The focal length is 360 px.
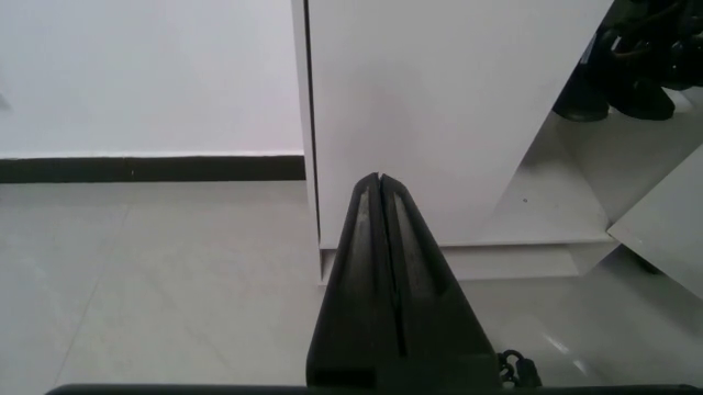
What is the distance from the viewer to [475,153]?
0.366 meters

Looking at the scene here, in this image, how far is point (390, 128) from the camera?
0.335 m

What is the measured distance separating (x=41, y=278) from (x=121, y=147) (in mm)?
247

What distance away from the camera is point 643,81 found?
1.123 feet

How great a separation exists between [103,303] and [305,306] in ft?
1.039

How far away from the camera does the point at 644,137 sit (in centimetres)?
46.3

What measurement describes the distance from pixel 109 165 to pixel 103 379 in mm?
365

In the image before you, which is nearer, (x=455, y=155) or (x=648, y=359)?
(x=455, y=155)

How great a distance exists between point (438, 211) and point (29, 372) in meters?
0.607

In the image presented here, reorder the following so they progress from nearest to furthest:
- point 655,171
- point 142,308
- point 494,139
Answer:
point 494,139
point 655,171
point 142,308

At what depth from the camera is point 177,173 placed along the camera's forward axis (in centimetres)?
67.6

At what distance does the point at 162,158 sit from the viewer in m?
0.651

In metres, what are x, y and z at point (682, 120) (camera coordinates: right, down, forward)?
(0.390, -0.096, 0.411)

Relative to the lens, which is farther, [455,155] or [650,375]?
[650,375]

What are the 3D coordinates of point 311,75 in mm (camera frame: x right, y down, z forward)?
(-30, -103, 289)

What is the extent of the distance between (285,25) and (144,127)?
0.308 m

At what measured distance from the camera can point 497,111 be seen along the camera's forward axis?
327 millimetres

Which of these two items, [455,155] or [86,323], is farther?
[86,323]

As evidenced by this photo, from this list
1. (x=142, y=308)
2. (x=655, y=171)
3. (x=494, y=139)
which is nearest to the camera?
(x=494, y=139)

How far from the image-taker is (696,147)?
0.398 meters

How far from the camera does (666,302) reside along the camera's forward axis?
608 mm

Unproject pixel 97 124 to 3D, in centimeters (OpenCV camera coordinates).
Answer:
(-42.1, -13.1, 59.8)

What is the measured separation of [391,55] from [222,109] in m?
0.396
